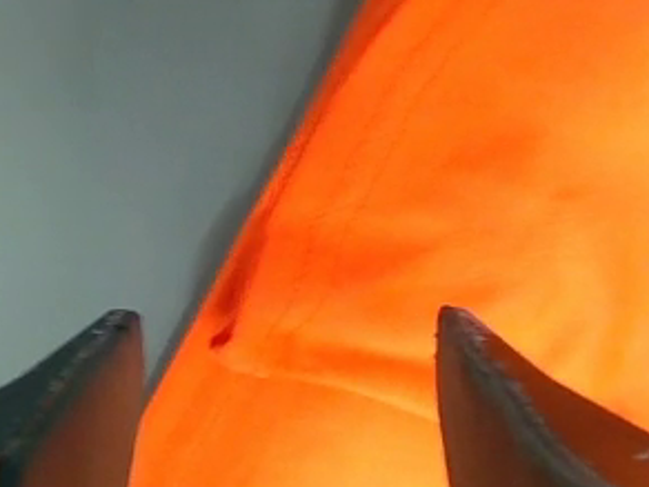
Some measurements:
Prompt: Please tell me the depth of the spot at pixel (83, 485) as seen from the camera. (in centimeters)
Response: 10.8

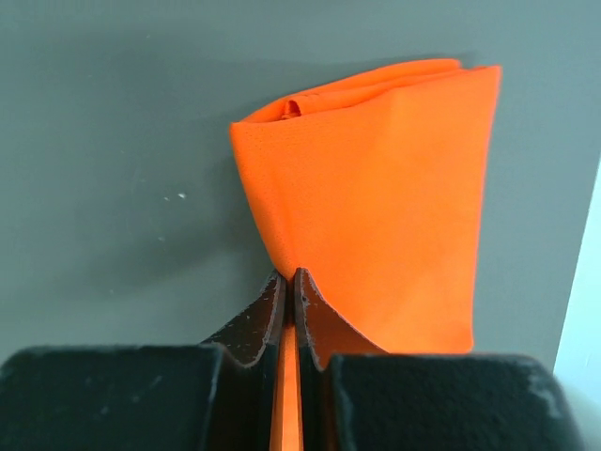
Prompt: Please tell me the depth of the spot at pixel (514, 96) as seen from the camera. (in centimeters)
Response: 28.9

